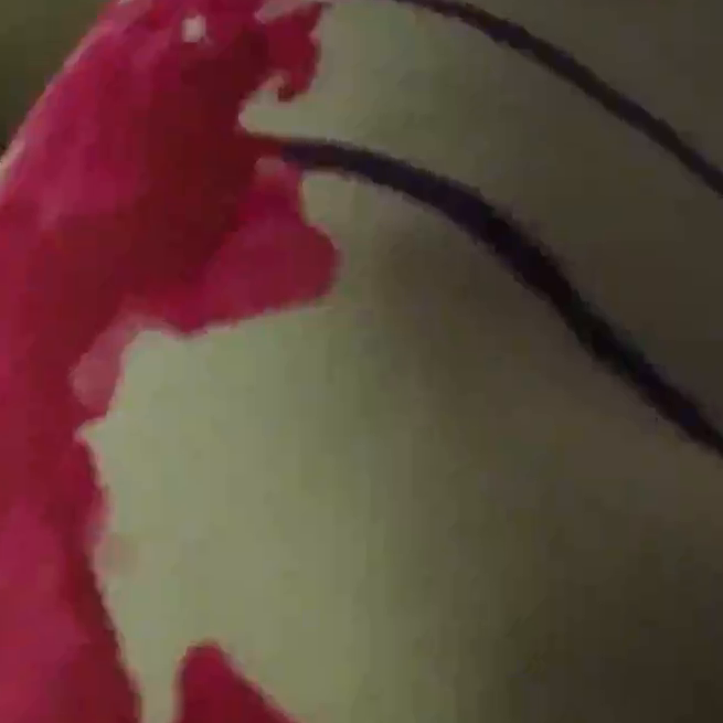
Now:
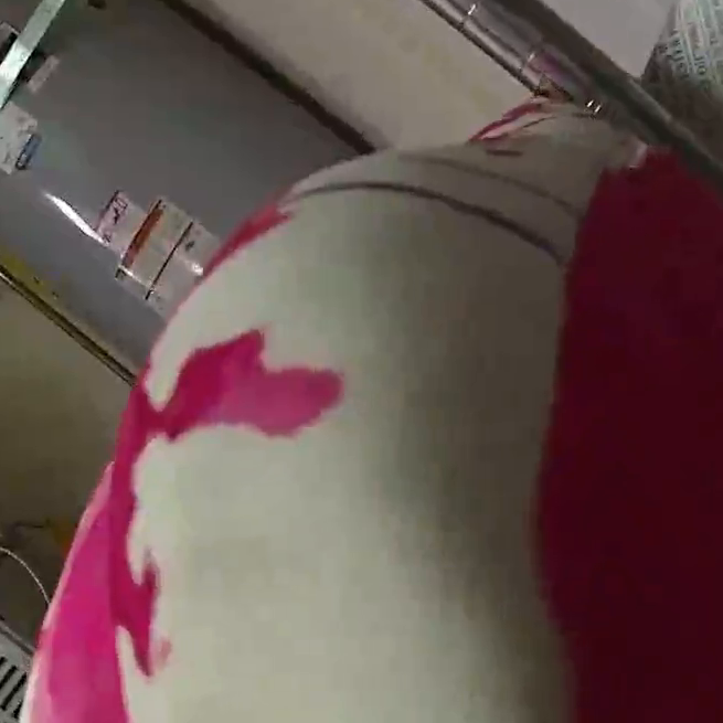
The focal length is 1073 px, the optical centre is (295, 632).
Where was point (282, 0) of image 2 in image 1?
out of view
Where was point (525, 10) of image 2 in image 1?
out of view
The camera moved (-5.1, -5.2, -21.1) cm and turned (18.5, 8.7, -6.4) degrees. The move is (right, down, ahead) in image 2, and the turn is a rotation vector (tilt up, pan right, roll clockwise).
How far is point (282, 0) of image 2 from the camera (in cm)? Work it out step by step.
Match in image 1: out of view, so can't triangulate
Depth by eye ~ 184.0 cm
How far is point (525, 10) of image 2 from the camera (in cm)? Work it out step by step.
Match in image 1: out of view, so can't triangulate
Depth by eye ~ 34.6 cm
